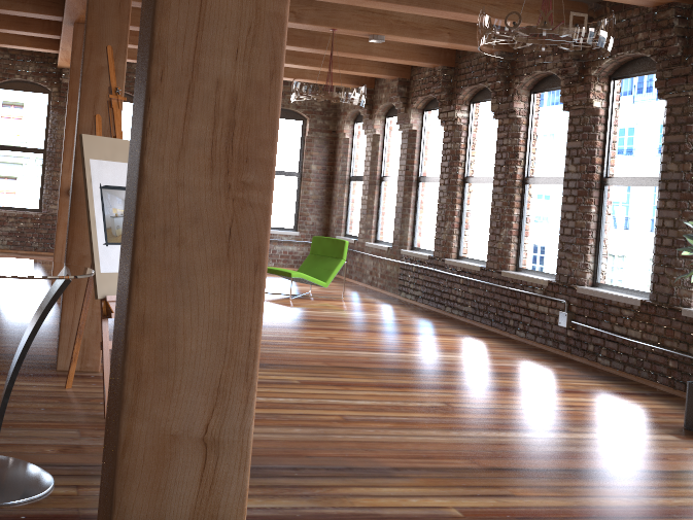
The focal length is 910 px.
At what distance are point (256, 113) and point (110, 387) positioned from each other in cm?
72

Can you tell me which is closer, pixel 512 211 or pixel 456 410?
pixel 456 410

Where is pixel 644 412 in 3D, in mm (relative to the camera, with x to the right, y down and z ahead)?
(2084, 1061, 6709)

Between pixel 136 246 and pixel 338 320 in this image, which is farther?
pixel 338 320

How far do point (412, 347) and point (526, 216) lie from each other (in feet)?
7.93

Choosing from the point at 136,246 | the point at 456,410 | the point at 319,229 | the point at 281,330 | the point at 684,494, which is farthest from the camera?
the point at 319,229

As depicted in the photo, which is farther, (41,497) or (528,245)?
(528,245)

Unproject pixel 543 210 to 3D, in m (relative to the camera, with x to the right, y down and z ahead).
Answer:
(2.08, -0.53, 9.86)

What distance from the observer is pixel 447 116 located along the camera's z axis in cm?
1173

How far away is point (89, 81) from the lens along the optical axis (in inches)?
236

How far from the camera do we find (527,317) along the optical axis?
9.72m

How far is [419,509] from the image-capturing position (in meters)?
4.10

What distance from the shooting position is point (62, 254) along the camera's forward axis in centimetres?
1025

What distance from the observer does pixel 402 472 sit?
15.2ft

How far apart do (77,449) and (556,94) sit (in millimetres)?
6933

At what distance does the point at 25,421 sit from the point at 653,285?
5.28 metres

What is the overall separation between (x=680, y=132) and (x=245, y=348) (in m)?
6.47

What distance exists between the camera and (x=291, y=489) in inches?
164

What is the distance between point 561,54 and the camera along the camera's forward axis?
5.91 metres

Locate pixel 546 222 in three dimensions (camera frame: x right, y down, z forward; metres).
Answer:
(2.09, -0.40, 9.79)

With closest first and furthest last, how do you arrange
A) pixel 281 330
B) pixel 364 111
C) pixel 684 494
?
pixel 684 494 → pixel 281 330 → pixel 364 111

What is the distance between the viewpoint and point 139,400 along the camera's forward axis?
6.24ft

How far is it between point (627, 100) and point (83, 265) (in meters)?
5.27
